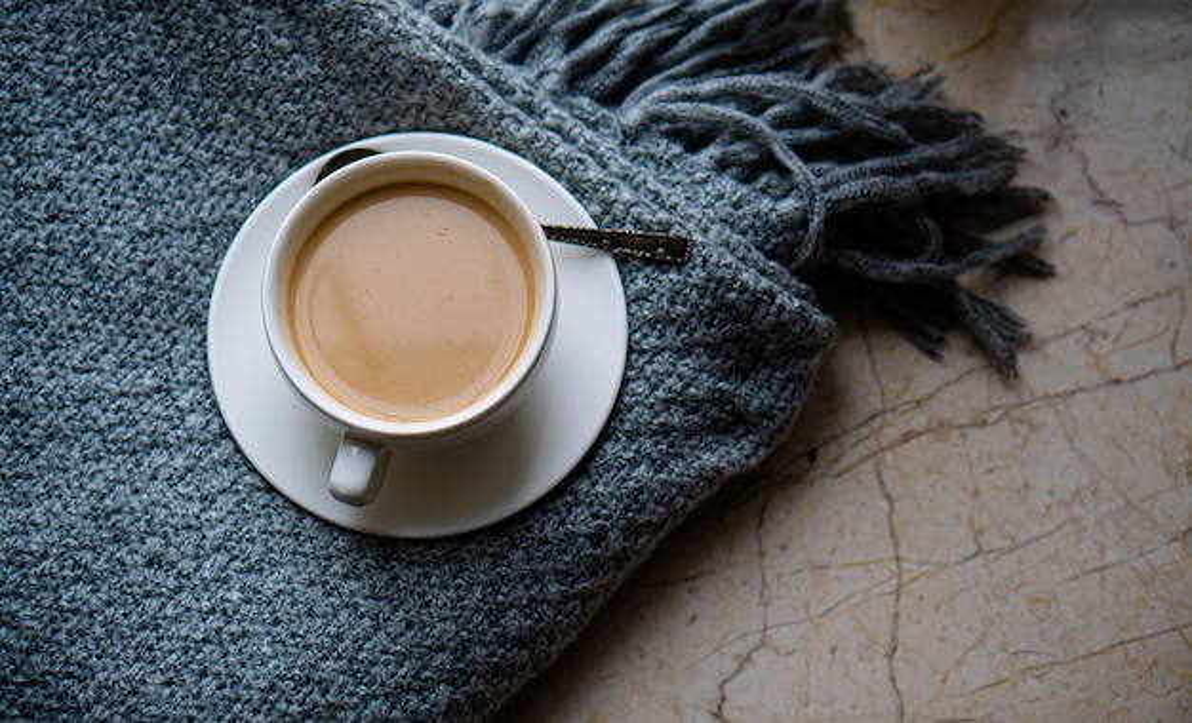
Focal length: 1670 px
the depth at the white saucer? Approx. 54.2 cm.
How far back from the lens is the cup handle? Approx. 50.6 cm.
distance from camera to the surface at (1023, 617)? Approx. 60.2 cm.
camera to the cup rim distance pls Approx. 52.8 cm.
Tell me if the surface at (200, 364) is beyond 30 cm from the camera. Yes.
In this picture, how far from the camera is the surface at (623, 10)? Approx. 60.2 cm.
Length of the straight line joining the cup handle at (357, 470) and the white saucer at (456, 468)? Approx. 4.5 cm.
